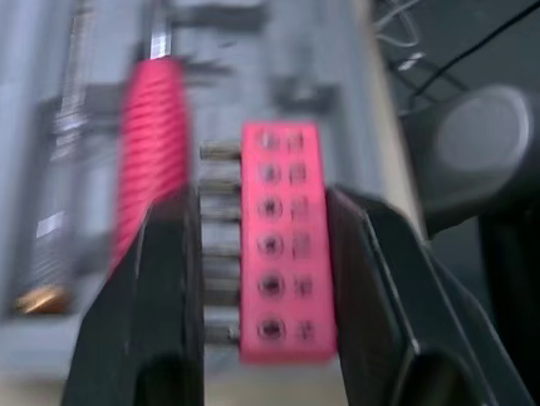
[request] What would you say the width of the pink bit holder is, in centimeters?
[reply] 1.5 cm
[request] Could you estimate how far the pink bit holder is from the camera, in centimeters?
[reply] 8.4 cm
